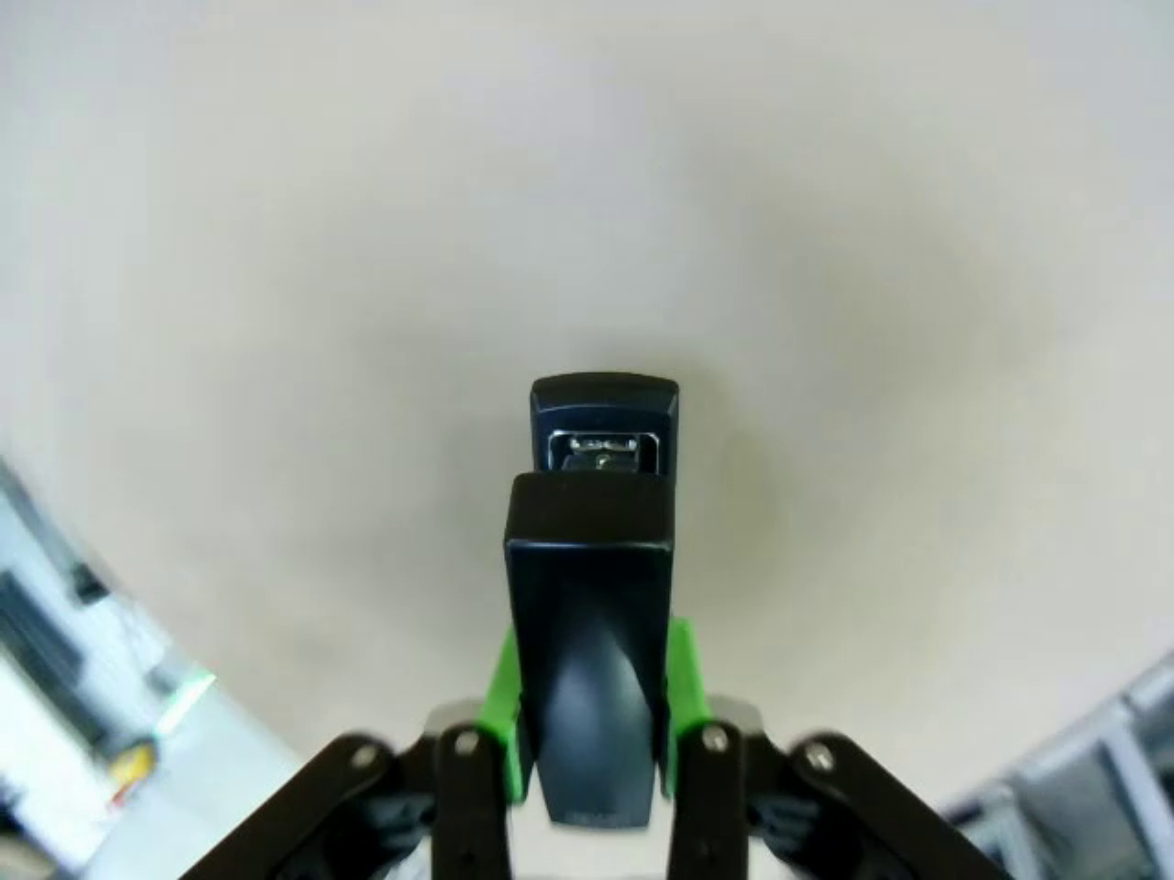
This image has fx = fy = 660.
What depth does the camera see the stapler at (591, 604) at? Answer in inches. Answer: 4.1
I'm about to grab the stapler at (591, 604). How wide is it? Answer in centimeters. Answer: 2.6
